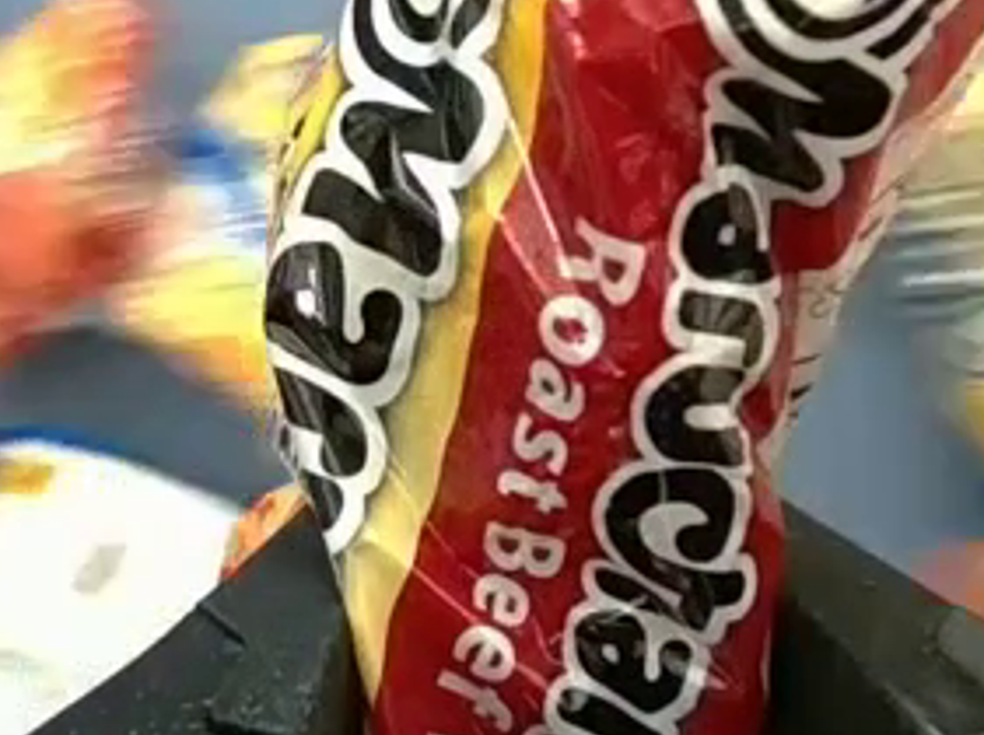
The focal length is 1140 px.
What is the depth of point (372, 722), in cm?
7.6
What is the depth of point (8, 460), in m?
0.339
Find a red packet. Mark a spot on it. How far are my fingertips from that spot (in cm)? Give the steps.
Where the fingertips would meet: pixel (566, 526), depth ≈ 10.9 cm
Red packet: pixel (621, 236), depth ≈ 6.6 cm
Ahead = object depth − fingertip depth = 6.6 − 10.9 = -4.3 cm
Right of the fingertips ≈ -0.1 cm
Down from the fingertips ≈ -2.4 cm
Straight-line distance = √(ahead² + right² + down²) = √((-4.3)² + (-0.1)² + (-2.4)²) = 4.9 cm
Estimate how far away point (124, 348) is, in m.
0.364
